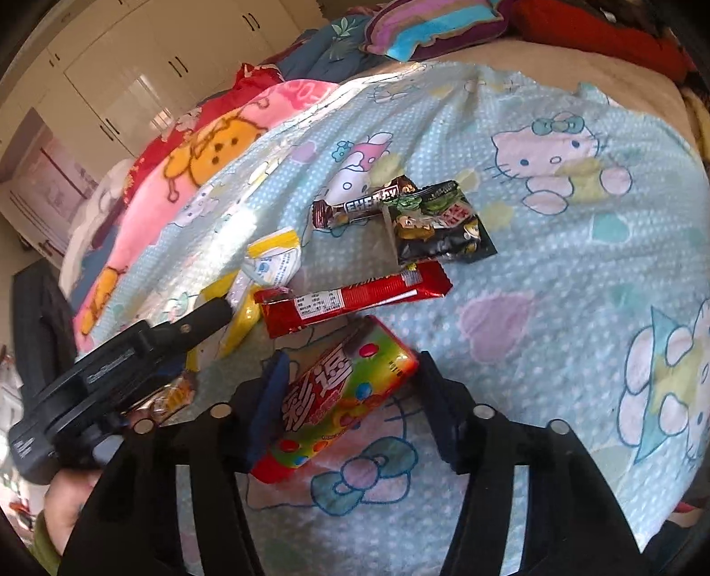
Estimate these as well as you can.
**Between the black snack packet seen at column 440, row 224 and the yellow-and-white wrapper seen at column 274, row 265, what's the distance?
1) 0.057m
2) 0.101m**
2

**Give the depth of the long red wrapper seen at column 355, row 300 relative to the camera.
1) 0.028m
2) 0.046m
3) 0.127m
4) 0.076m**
3

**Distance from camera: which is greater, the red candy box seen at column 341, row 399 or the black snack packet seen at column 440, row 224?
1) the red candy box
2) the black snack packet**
2

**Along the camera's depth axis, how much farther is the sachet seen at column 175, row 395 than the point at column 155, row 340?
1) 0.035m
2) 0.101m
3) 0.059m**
3

